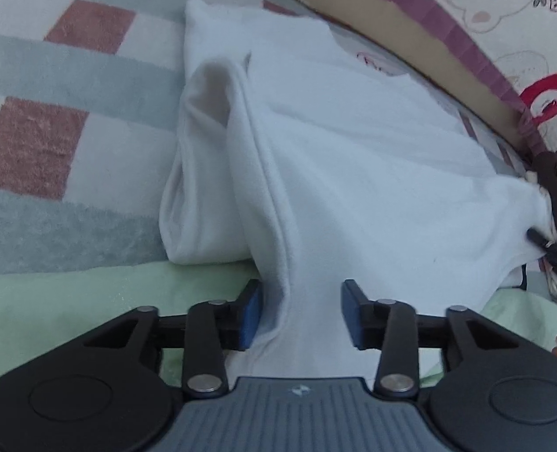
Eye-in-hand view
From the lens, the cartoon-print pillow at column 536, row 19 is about 0.373 meters away.
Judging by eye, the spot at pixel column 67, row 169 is 0.169 meters from the camera.
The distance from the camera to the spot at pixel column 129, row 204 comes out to 0.184 meters.
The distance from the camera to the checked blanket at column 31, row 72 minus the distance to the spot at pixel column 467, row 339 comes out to 0.097 meters.
